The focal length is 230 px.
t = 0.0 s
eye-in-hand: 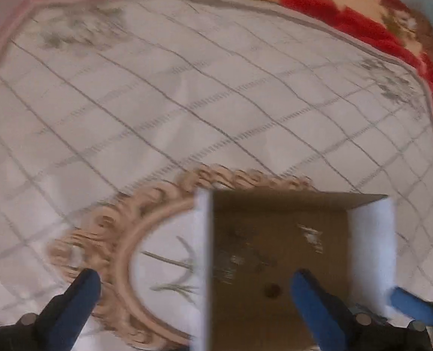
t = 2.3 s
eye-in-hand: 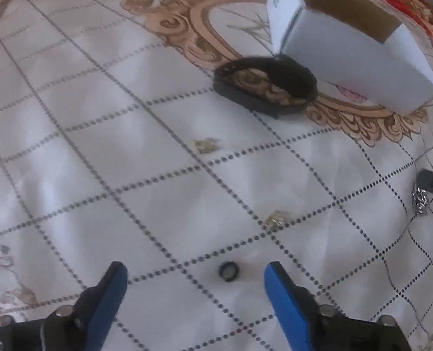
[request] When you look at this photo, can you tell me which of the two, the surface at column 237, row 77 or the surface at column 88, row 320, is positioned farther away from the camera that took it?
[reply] the surface at column 237, row 77
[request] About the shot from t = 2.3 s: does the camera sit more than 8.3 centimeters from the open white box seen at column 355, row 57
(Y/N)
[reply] Y
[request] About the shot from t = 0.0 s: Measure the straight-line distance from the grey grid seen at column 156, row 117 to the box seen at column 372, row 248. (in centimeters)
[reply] 26.6 centimeters
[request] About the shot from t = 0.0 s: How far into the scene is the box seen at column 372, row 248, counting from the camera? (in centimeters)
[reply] 18.8 centimeters
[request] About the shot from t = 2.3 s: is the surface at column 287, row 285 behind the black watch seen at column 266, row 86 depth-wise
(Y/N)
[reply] N
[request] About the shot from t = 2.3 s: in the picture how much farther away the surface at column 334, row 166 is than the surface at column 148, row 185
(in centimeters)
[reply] 2.6 centimeters
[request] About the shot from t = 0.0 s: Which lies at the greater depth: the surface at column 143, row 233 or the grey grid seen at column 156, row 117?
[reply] the grey grid seen at column 156, row 117
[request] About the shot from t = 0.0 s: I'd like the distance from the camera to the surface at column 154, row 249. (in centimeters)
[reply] 19.8 centimeters
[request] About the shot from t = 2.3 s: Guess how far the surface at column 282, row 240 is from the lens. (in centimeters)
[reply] 14.8 centimeters
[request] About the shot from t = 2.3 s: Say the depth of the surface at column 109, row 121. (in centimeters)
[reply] 14.8 centimeters
